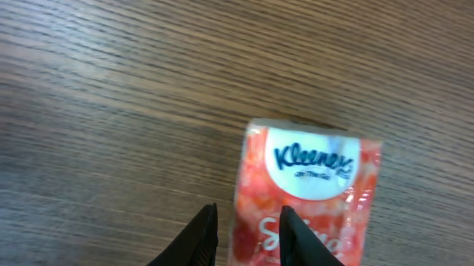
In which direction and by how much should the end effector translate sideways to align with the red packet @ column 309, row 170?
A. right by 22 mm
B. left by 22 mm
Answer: A
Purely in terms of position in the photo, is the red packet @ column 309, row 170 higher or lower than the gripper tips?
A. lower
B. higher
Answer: B
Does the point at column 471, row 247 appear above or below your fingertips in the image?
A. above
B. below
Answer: B
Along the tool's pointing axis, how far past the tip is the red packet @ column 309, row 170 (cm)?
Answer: 0.6 cm
